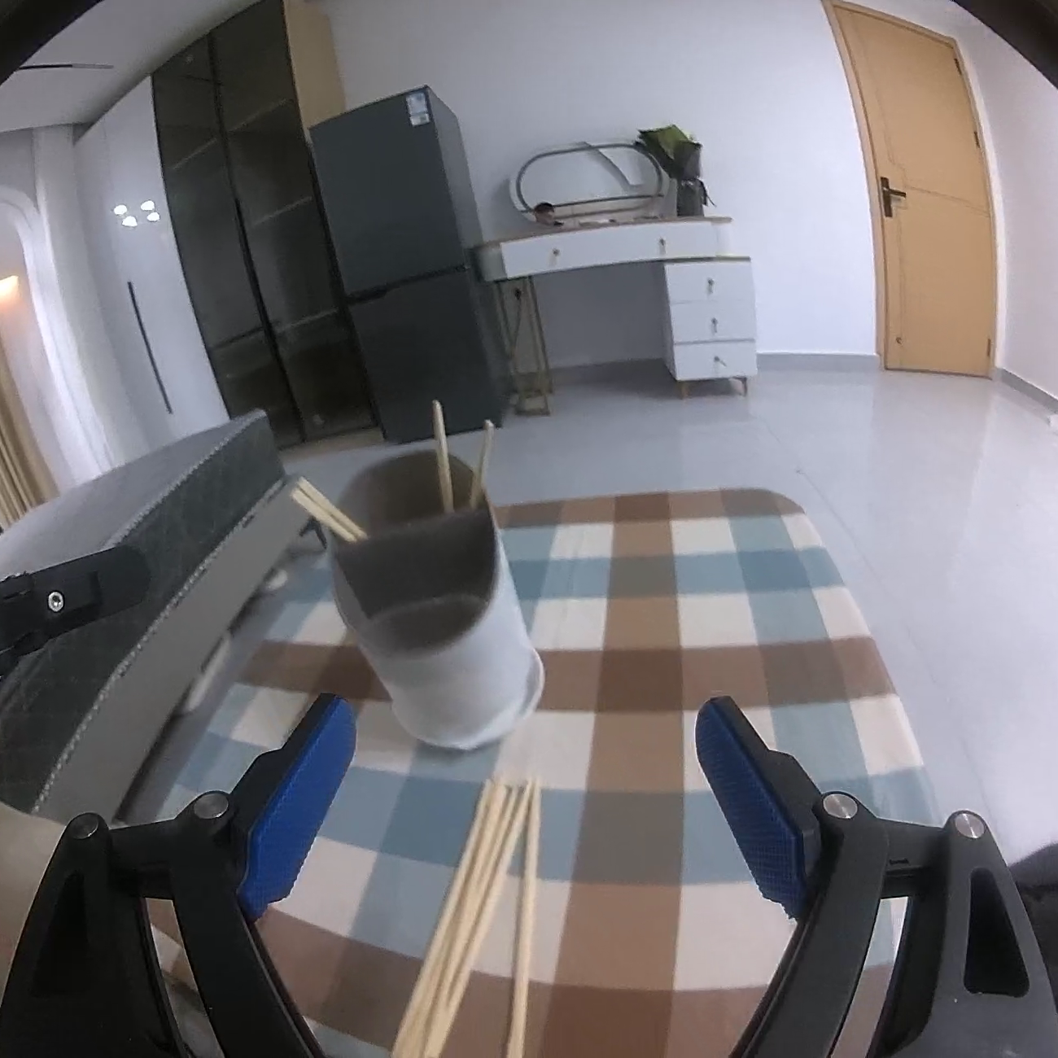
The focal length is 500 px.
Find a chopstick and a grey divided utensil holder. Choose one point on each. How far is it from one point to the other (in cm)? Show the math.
Chopstick: pixel (476, 483), depth ≈ 30.8 cm
Grey divided utensil holder: pixel (454, 659), depth ≈ 28.2 cm
Gap across the image ≈ 10.6 cm
Depth gap = 30.8 - 28.2 = 2.6 cm
Distance = √(gap across the image² + depth gap²) = √(10.6² + 2.6²) = 10.9 cm
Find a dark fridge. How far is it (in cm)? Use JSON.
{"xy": [391, 159], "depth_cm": 128.7}
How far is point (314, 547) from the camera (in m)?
1.380
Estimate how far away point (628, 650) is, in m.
0.389
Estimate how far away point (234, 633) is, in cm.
110.5
